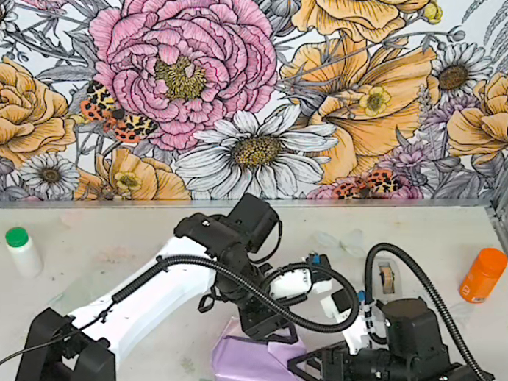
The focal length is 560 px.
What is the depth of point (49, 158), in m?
1.195
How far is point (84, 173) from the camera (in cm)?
123.5
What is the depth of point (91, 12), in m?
0.964
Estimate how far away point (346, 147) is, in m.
1.175
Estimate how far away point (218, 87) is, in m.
1.068
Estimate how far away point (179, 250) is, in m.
0.641
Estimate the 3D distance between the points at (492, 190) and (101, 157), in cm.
88.1
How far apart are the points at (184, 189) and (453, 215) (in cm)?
60.7
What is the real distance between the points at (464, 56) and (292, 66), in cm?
31.3
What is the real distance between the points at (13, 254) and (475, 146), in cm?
96.5
